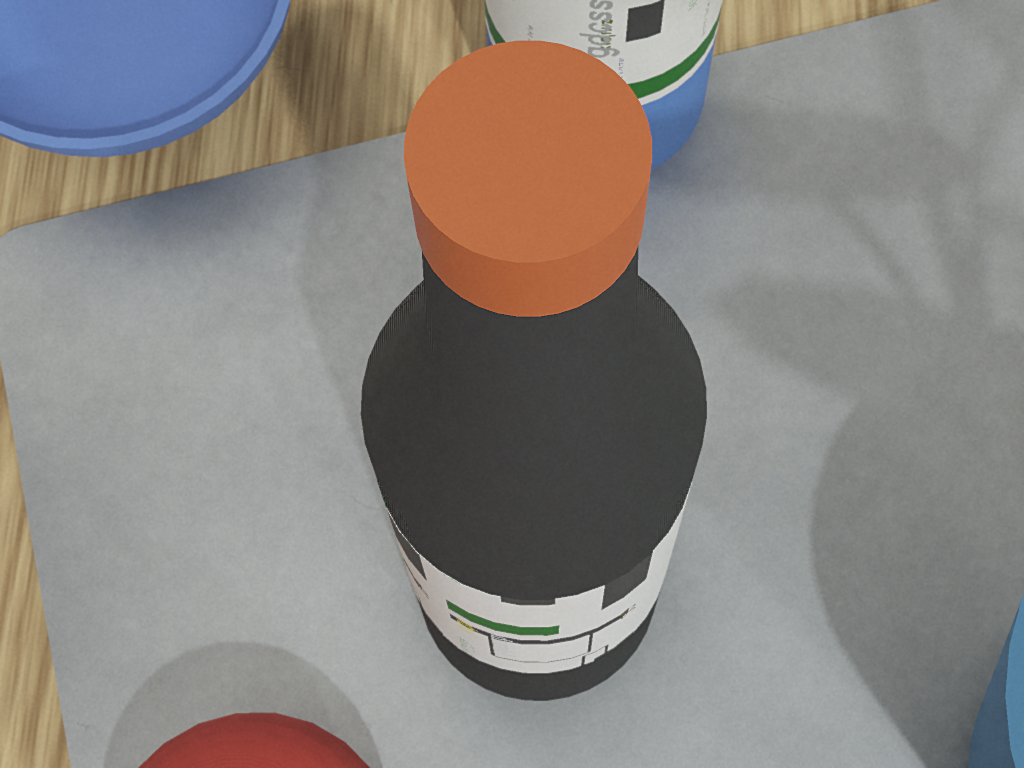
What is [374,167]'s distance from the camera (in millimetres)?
458

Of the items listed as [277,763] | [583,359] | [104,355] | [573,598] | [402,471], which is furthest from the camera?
[104,355]

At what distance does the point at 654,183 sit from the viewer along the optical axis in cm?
45.5

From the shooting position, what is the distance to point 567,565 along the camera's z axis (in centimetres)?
27.8

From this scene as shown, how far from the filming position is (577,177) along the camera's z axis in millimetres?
199

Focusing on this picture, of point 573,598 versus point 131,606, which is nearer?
point 573,598

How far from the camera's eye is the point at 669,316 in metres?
0.278

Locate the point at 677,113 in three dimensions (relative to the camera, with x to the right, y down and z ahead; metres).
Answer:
(0.043, -0.071, 0.434)

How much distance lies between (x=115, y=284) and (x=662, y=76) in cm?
15.7

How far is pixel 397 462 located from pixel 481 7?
236mm

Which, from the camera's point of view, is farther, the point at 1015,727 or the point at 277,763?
the point at 277,763

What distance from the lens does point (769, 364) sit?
43.7 centimetres

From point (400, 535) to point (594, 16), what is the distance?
137 millimetres

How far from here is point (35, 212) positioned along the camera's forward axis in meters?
0.458

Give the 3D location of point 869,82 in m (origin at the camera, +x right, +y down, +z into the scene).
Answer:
(0.100, -0.084, 0.464)

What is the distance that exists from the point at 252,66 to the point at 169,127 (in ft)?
0.089

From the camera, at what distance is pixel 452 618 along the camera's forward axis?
34.1cm

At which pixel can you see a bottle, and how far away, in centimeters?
(533, 376), 23.2 centimeters
